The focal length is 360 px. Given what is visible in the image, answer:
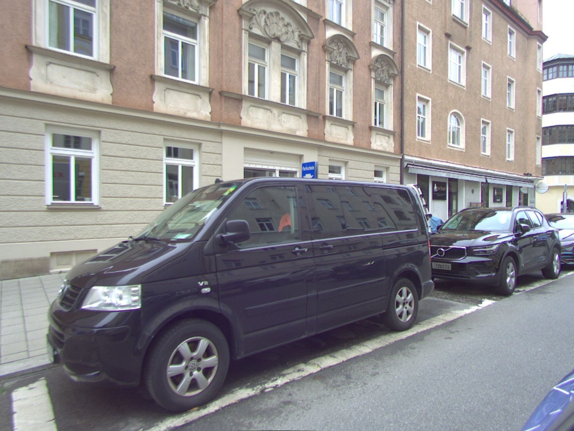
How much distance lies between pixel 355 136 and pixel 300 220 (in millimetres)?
11347

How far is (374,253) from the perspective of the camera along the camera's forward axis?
14.0 ft

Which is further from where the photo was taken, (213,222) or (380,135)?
(380,135)

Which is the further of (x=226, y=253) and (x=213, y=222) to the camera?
(x=226, y=253)

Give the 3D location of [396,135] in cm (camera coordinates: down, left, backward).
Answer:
(-343, -486, -1598)

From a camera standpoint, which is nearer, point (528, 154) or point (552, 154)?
point (528, 154)

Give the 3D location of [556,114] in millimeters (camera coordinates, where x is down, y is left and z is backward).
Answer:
(-10184, -28306, -37951)

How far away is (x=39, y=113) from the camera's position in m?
7.62

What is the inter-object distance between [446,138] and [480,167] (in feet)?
12.1

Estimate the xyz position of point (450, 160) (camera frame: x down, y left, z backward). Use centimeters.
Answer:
(-277, -848, -1865)

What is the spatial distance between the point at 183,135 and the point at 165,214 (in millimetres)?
5949

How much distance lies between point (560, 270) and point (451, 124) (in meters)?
13.0

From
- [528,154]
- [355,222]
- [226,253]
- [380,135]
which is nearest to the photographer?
[355,222]

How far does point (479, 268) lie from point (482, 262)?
0.43 ft

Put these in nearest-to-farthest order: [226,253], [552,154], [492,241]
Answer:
[226,253] → [492,241] → [552,154]

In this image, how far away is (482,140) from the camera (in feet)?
70.3

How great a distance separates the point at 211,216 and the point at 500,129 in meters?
25.0

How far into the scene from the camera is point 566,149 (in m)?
37.7

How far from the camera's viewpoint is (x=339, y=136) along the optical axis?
13.6m

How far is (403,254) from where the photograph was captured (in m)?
4.67

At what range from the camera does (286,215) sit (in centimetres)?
404

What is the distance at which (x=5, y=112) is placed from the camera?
7261 millimetres

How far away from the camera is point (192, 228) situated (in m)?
3.22
